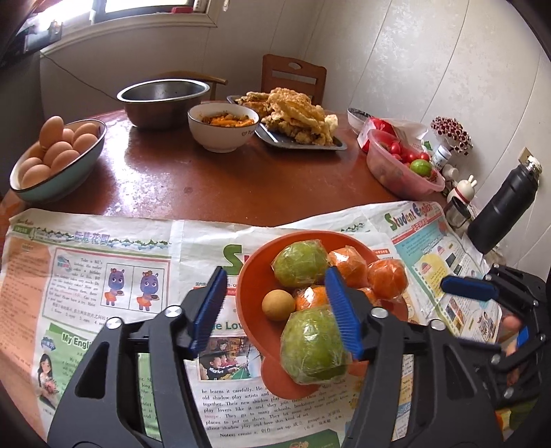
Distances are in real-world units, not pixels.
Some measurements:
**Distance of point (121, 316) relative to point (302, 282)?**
Roughly 158 mm.

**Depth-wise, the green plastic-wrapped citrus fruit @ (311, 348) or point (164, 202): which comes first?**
The green plastic-wrapped citrus fruit @ (311, 348).

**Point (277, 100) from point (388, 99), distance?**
Roughly 780 mm.

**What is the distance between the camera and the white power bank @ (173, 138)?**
The camera can't see the white power bank from here.

